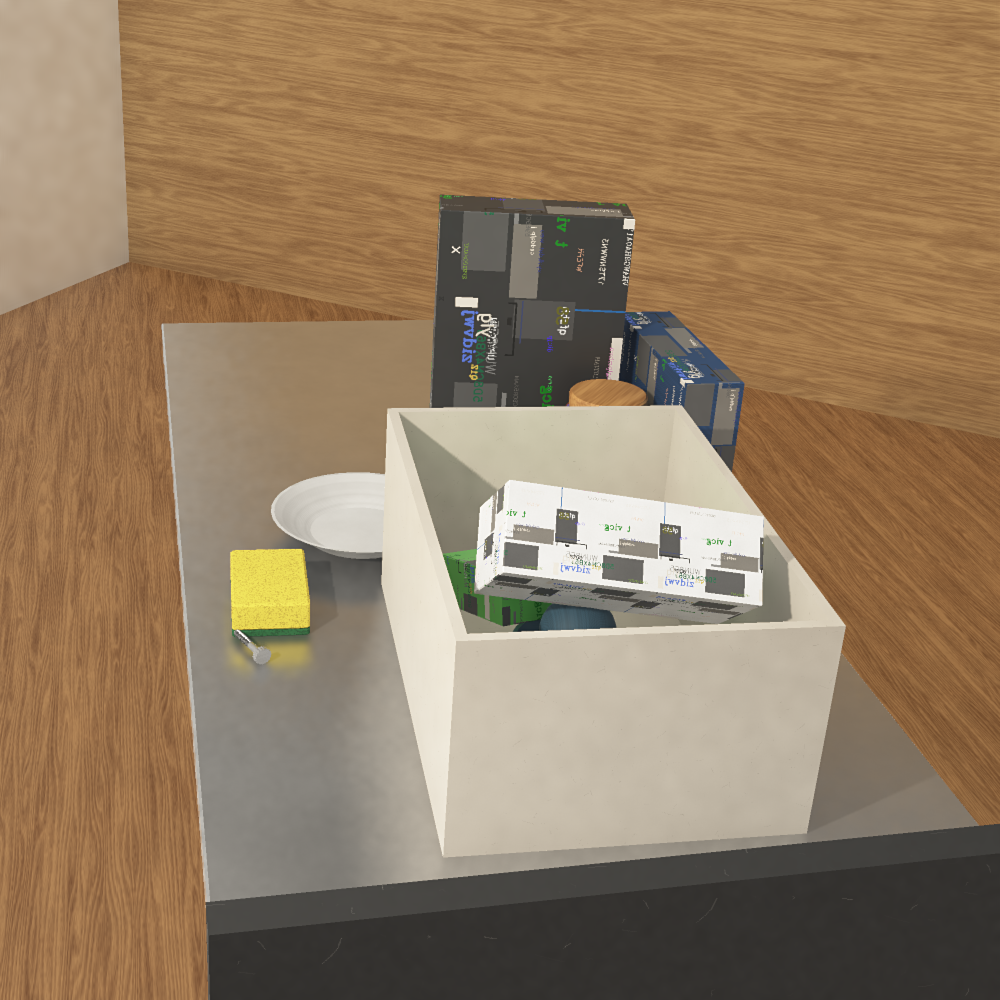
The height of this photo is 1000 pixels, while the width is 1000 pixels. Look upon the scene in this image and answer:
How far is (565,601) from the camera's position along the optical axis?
1.065 metres

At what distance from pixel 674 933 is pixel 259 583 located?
0.685 metres

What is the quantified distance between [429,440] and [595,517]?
307 millimetres

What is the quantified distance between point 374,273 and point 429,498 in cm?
312.3

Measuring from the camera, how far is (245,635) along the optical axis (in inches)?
48.98

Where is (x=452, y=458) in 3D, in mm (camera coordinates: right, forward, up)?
(-41, 1304, 36)

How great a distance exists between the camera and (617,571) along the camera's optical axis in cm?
101.4

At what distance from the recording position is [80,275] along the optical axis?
14.663 ft

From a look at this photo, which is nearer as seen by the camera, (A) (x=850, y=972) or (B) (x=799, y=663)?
(A) (x=850, y=972)

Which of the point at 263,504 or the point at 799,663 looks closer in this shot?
the point at 799,663

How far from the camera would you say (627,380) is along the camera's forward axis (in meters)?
1.558

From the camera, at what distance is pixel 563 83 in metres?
3.922

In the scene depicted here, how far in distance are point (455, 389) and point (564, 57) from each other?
2603 millimetres

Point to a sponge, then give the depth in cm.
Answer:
(269, 592), 126.6 cm

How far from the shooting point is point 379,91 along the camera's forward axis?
4134 millimetres

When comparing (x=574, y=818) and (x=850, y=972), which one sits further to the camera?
(x=574, y=818)

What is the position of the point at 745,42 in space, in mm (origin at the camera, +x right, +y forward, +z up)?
(601, 3703, 1120)

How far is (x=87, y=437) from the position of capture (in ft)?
11.411
